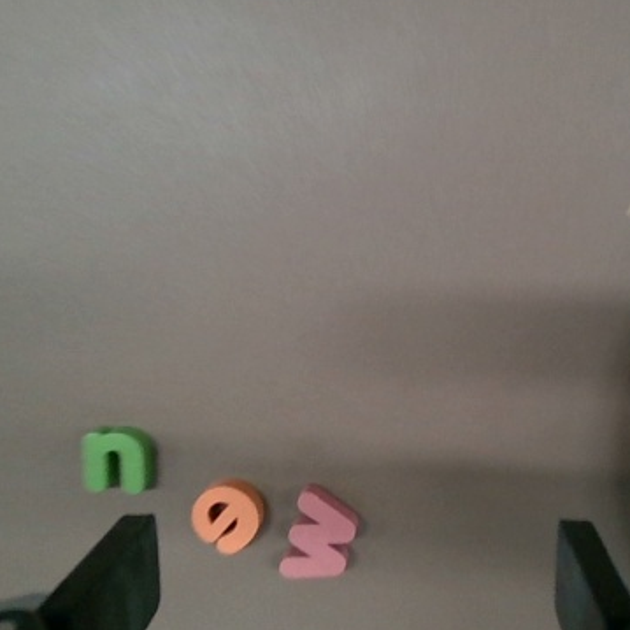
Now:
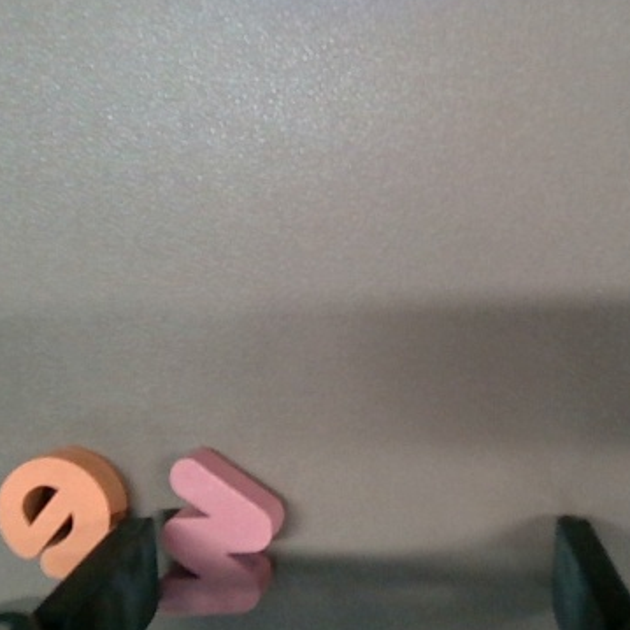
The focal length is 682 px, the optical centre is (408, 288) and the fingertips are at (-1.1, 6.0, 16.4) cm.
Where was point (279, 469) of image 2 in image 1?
[358, 498]
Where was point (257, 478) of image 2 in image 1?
[345, 503]
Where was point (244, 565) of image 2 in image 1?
[337, 550]
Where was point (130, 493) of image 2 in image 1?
[268, 507]
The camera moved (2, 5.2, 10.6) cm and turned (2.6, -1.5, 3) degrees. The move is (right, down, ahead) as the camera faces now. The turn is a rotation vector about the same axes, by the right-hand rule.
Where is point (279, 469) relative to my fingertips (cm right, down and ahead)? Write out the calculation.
Same point in image 1: (358, 498)
Lens distortion: small
Corrected for the turn = (358, 498) rotated by (-2.6, 1.5, -3) degrees = (387, 534)
Parallax in x = 387 - 279 = 108 px
Pixels from centre = 387 - 408 = -21 px
Depth = (focal length · move right - pixels from centre · move ahead) / parallax = (682 · 2 - (-21) · 10.6) / 108 = (1364 - (-222.6)) / 108 = 1586.6 / 108 = 14.7 cm
Right of the camera = (x - centre x) · depth / focal length = (279 - 408) · 14.7 / 682 = -2.8 cm
Down from the camera = (y - centre y) · depth / focal length = (469 - 288) · 14.7 / 682 = 3.9 cm
From the fingertips = (right, down, depth) - fingertips = (-2.8, 3.9, 14.7) - (-1.1, 6.0, 16.4) = (-1.7, -2.1, -1.7) cm
Is that point where the fingertips would close? no
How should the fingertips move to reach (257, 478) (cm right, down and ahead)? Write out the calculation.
Same point in image 1: (345, 503)
Lens distortion: small
Corrected for the turn = (345, 503) rotated by (-2.6, 1.5, -3) degrees = (374, 540)
Parallax in x = 374 - 257 = 117 px
Pixels from centre = 374 - 408 = -34 px
Depth = (focal length · move right - pixels from centre · move ahead) / parallax = (682 · 2 - (-34) · 10.6) / 117 = (1364 - (-360.4)) / 117 = 1724.4 / 117 = 14.7 cm
Right of the camera = (x - centre x) · depth / focal length = (257 - 408) · 14.7 / 682 = -3.3 cm
Down from the camera = (y - centre y) · depth / focal length = (478 - 288) · 14.7 / 682 = 4.1 cm
From the fingertips = (right, down, depth) - fingertips = (-3.3, 4.1, 14.7) - (-1.1, 6.0, 16.4) = (-2.2, -1.9, -1.7) cm
Is that point where the fingertips would close? no
